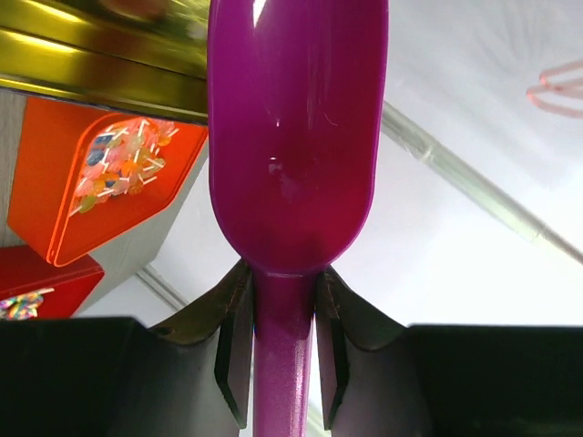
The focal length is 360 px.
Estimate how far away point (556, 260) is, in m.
0.319
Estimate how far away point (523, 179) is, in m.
0.479
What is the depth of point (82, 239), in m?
0.386
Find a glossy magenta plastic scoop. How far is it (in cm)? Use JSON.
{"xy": [296, 66], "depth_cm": 10.8}
